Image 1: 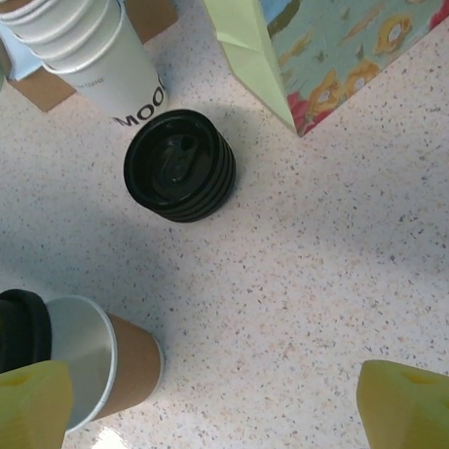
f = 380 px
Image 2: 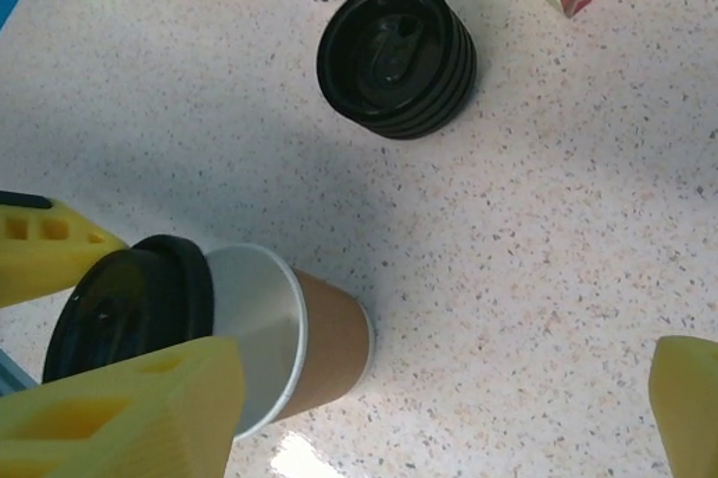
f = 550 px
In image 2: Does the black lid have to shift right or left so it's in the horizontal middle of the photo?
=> right
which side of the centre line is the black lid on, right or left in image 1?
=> left
